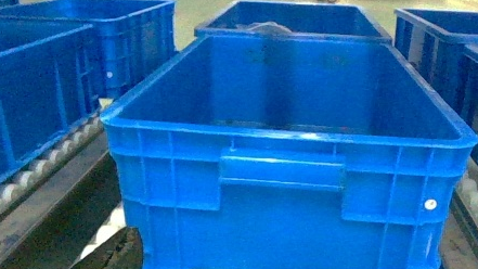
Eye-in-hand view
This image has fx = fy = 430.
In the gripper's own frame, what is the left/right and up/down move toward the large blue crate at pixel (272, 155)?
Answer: Shift 0.6 in to the left and 4.8 in down.
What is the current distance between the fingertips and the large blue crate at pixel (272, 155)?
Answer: My estimate: 9.9 in.
